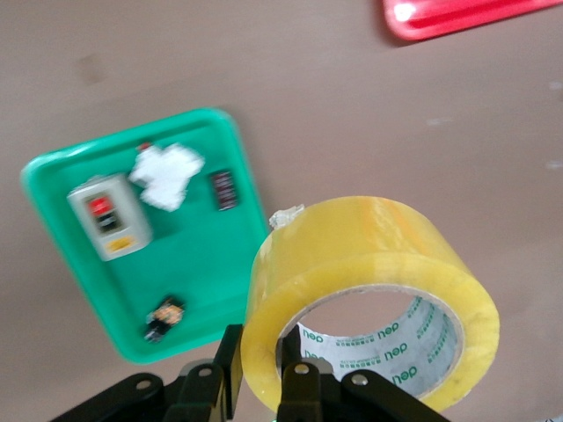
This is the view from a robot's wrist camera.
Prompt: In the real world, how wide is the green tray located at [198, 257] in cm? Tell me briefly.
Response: 26.6 centimetres or so.

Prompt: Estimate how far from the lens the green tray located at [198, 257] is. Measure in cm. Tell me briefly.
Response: Maybe 50.5 centimetres.

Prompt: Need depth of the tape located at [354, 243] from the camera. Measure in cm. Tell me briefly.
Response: Close to 13.2 centimetres.

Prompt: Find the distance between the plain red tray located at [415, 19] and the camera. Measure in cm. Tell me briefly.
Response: 44.1 centimetres or so.

